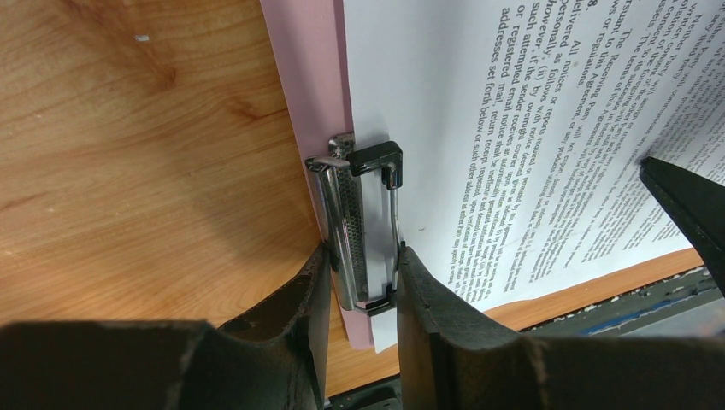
Could you tell me how far to the left or right the pink folder seen at (305, 27) is from the fingers, in cm? left by 1.3
Please tell me the depth of the pink folder seen at (305, 27) as seen from the camera. Answer in cm. 8.4
